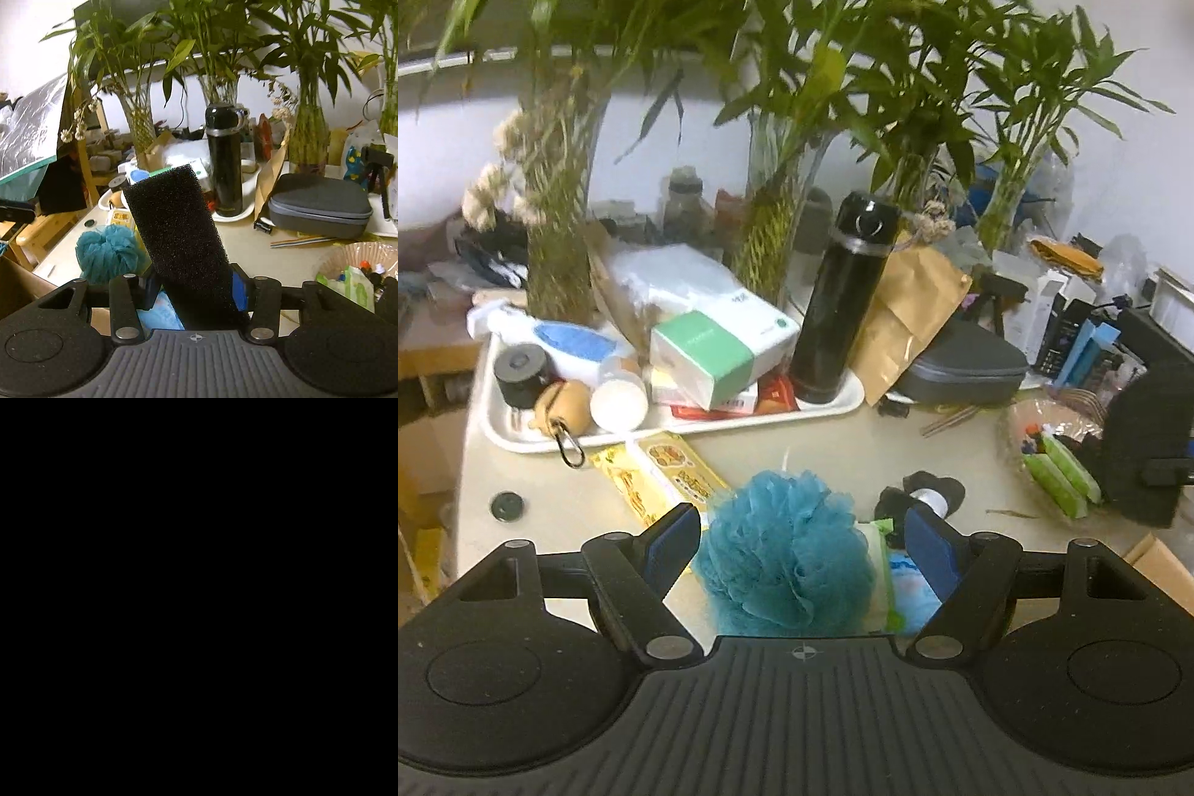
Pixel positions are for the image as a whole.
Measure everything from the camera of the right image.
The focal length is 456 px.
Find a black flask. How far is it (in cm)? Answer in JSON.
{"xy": [844, 301], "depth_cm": 45.5}
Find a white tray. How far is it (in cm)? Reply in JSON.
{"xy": [520, 429], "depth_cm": 37.1}
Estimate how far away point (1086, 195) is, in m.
1.157
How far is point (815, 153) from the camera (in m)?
0.459
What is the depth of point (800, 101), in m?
0.411
